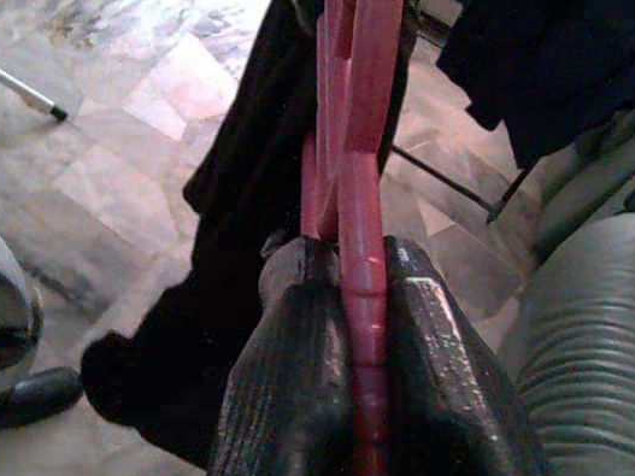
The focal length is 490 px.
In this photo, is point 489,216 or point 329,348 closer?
point 329,348

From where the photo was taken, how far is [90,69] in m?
1.122

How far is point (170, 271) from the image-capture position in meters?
0.899

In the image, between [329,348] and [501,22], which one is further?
[501,22]

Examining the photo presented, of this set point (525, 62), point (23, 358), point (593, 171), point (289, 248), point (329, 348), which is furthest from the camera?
point (593, 171)

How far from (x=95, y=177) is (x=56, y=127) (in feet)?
0.513

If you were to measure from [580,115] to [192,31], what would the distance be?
107.1cm

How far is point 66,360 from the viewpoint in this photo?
0.767m

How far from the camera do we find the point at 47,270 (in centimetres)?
83.6

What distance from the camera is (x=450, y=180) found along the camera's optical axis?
121.8 cm

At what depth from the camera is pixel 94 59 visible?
3.753ft

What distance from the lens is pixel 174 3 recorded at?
1.363 meters

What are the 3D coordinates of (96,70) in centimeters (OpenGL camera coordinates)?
(-51.9, 39.3, -112.6)

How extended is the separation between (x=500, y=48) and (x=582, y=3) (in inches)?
4.56

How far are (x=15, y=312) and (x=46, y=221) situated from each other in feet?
1.776

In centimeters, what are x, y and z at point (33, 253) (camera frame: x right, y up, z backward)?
(-49.8, -2.7, -84.5)

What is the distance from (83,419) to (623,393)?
709 millimetres

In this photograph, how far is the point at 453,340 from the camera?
0.061 m

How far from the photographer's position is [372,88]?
0.070 meters

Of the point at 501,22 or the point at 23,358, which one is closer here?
the point at 23,358

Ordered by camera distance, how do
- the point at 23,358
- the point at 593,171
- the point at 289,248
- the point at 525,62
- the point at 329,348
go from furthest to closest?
the point at 593,171 > the point at 525,62 > the point at 23,358 > the point at 289,248 > the point at 329,348

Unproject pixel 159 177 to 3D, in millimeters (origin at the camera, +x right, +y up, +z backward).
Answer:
(-329, 125, -1004)

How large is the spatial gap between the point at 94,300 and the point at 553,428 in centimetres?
71.2
